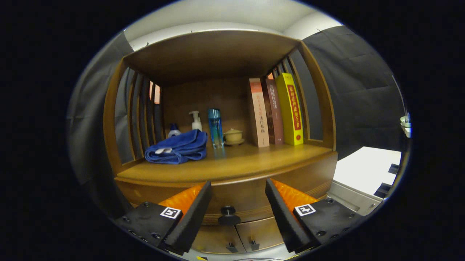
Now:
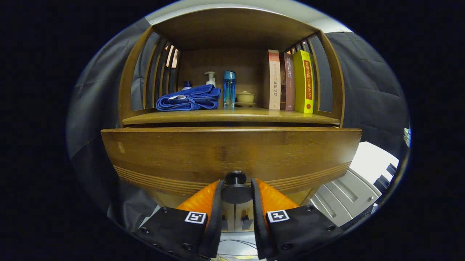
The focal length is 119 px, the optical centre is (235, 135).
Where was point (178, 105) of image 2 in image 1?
[166, 158]
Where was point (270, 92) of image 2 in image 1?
[257, 129]
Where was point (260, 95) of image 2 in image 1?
[248, 130]
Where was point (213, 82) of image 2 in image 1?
[198, 124]
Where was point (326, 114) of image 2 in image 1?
[318, 143]
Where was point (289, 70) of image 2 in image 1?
[273, 99]
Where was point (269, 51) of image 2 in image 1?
[250, 81]
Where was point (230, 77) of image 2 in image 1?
[215, 116]
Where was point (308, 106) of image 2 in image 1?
[298, 137]
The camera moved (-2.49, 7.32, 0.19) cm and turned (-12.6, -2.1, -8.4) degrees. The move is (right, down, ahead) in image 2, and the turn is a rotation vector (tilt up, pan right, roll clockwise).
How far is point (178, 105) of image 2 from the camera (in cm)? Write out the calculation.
Same point in image 1: (166, 158)
Lens distortion: too large to triangulate
Estimated depth ≈ 28.3 cm
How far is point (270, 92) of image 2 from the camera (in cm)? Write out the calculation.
Same point in image 1: (257, 129)
Lens distortion: too large to triangulate
Estimated depth ≈ 36.9 cm
